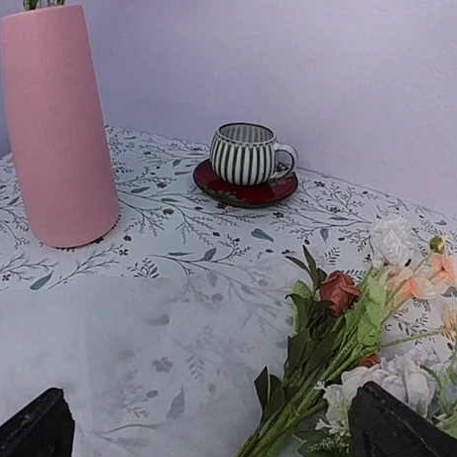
Which is true of the grey striped mug compared with the pink vase: it is farther from the camera, or it is closer to the camera? -> farther
To get to the grey striped mug, must the pink vase move right or left in the picture? -> right
Is the width of the grey striped mug under 87 mm? -> no
